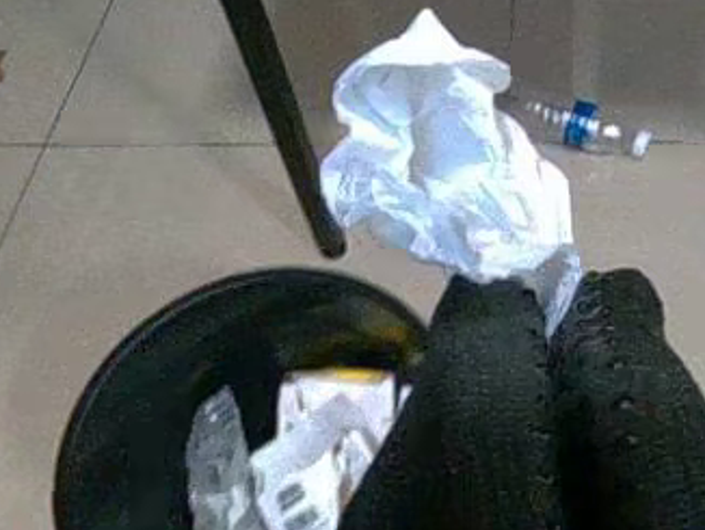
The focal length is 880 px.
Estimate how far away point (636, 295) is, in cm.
8.8
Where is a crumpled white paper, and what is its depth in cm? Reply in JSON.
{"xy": [435, 163], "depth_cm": 8.7}
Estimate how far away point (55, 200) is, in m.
0.97
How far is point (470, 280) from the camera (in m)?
0.09
